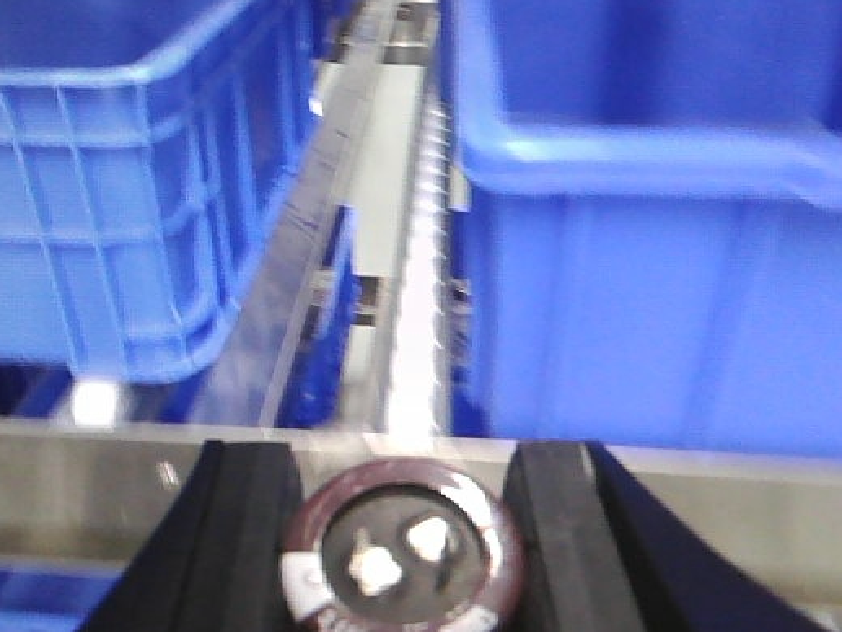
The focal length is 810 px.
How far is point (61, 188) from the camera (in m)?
0.377
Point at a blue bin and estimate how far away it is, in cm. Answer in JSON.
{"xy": [689, 95], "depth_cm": 72.3}
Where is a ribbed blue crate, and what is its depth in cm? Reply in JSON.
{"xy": [96, 119], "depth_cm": 35.8}
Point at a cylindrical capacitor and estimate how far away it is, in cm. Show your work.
Position in the image: (404, 561)
Endpoints: (282, 578), (521, 578)
Size in pixels = 521 − 282 = 239 px
Actual size ≈ 2.5 cm
Depth = focal length × actual size / size in pixels = 810 × 2.5 / 239 = 8.5 cm
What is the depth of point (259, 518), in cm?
9.1
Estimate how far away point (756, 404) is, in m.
0.350
